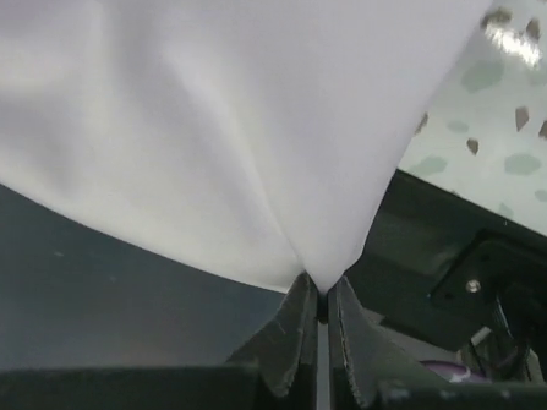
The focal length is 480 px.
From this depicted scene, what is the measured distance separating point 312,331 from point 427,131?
19.0 cm

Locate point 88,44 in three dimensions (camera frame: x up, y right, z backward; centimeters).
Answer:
(6.9, -7.9, -22.0)

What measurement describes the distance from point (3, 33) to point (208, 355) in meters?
0.288

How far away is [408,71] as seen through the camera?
20.1 cm

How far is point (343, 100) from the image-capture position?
20.7 cm

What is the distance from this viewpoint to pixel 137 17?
21.5 cm

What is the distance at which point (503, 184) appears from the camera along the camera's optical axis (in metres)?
0.267

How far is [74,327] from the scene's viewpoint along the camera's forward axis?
42.7cm

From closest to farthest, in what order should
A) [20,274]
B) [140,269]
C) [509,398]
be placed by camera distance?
[509,398], [140,269], [20,274]

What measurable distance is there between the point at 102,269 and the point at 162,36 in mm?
222

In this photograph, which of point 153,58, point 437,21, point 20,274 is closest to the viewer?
point 437,21

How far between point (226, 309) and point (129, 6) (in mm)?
237

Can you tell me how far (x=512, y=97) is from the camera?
0.772 ft

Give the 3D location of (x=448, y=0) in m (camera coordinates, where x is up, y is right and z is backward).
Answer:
(0.083, 0.071, -0.191)

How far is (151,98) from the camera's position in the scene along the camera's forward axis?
0.223m

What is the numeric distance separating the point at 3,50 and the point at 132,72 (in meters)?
0.059

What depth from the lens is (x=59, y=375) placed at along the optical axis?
0.115ft

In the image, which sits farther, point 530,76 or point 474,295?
point 474,295

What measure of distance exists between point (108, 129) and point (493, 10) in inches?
7.23

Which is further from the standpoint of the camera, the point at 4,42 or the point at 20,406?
the point at 4,42

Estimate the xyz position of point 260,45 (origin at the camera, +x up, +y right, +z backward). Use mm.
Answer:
(70, -5, -215)

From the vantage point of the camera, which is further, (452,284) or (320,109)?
(452,284)

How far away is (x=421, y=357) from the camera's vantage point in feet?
1.219
